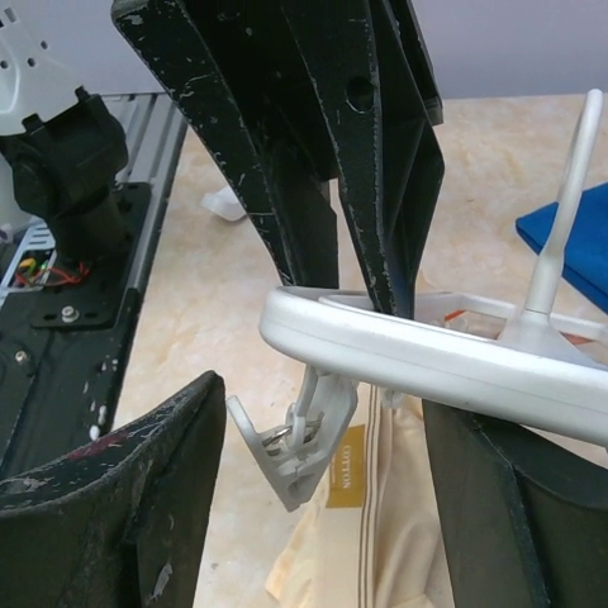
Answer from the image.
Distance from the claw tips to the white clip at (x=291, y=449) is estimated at 2.0 cm.
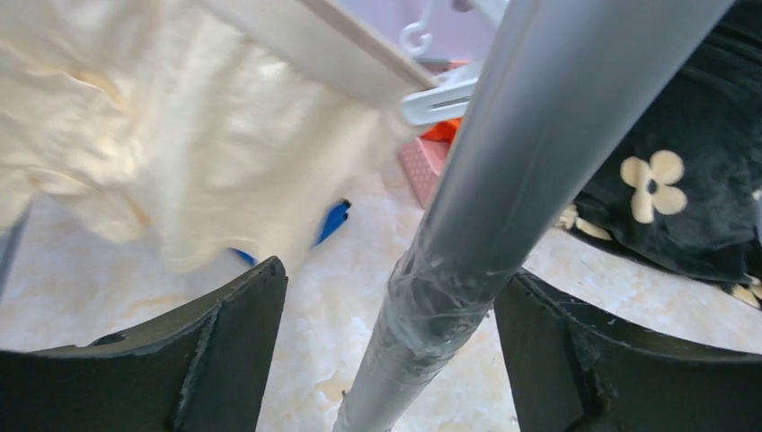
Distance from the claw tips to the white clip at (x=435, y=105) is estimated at 6.9 cm.
